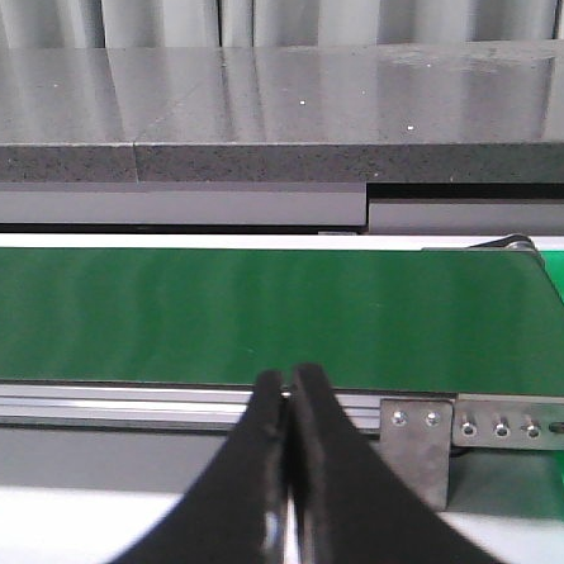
Question: distance left right from fingers to the metal bracket?
Answer: 5.8 cm right.

Question: Question for the scene: gripper goes 10 cm ahead in its facing direction — is the metal bracket still beyond it?
Answer: yes

Question: To aim straight at the metal bracket, how far up or down in the end effector's frame should the gripper travel?
Answer: Jog 11.2 cm down.

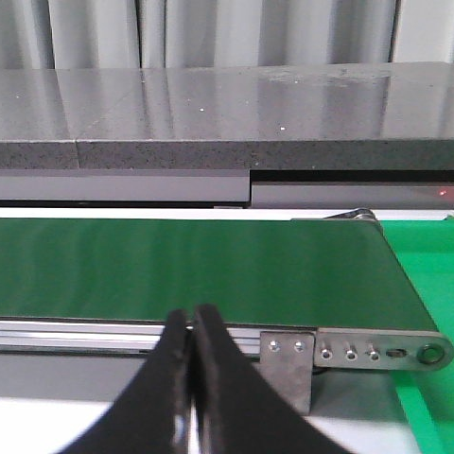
Question: distance left right from fingers to the metal bracket?
Answer: 5.8 cm right.

Question: Question for the scene: gripper goes 9 cm ahead in its facing direction — is the metal bracket still beyond it?
Answer: yes

Question: To aim straight at the metal bracket, how far up or down in the end effector's frame should the gripper travel?
Answer: Jog 11.3 cm down.

